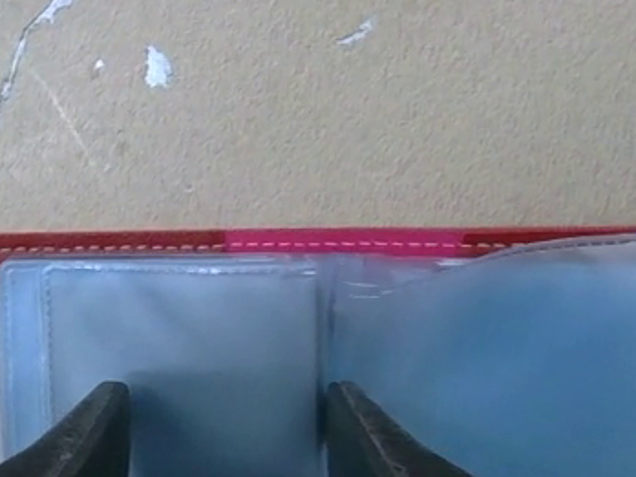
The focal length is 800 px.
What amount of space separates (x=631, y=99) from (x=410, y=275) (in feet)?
0.161

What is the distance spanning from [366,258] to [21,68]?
74 mm

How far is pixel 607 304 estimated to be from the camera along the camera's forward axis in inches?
5.80

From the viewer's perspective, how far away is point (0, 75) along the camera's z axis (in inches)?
5.84

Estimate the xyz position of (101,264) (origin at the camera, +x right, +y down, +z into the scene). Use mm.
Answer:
(-41, 5, 148)

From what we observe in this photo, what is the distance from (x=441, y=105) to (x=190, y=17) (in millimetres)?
48

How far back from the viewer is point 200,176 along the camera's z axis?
15.1 centimetres

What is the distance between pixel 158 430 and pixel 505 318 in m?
0.069

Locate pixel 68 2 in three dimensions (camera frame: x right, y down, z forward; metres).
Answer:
(-0.046, -0.043, 0.147)

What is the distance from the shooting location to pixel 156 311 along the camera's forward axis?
14.9 cm

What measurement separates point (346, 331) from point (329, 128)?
0.038 m

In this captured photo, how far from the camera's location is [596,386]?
0.148 meters

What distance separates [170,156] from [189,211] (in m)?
0.011

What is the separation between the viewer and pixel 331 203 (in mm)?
151

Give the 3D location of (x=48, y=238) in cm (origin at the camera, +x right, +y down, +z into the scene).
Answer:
(-5.3, 0.0, 15.2)

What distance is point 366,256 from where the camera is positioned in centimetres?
15.0

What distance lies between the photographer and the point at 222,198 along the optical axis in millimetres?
151

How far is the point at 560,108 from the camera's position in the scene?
14.9 cm
